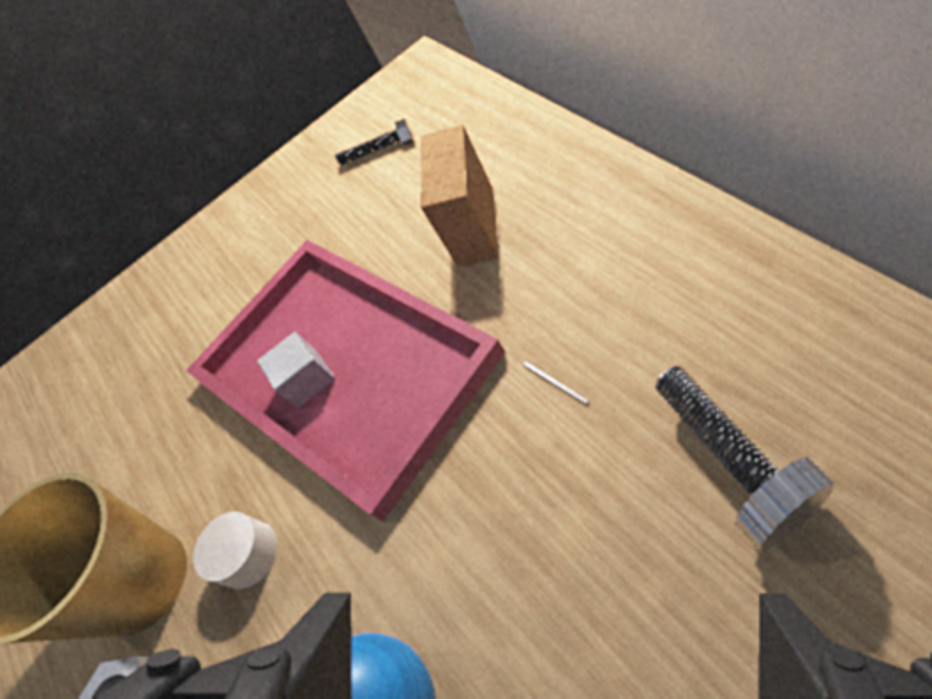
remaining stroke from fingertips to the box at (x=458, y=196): 299 millimeters
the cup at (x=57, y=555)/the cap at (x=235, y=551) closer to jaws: the cap
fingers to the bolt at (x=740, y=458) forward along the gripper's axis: 202 millimeters
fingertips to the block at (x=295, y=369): left: 164 millimeters; up: 7 millimeters; forward: 297 millimeters
